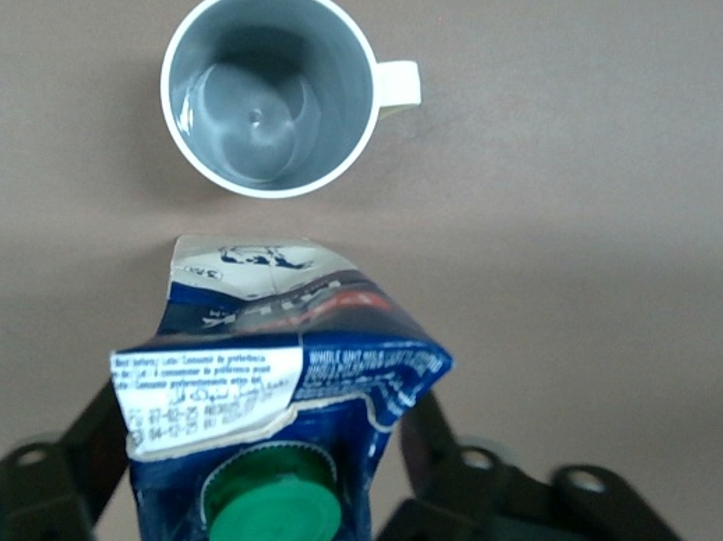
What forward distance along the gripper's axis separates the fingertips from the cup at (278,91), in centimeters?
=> 13.2
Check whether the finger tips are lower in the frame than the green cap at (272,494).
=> no
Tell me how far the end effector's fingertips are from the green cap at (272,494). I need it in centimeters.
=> 5.1
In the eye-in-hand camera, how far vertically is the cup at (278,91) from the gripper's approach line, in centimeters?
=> up by 11.7
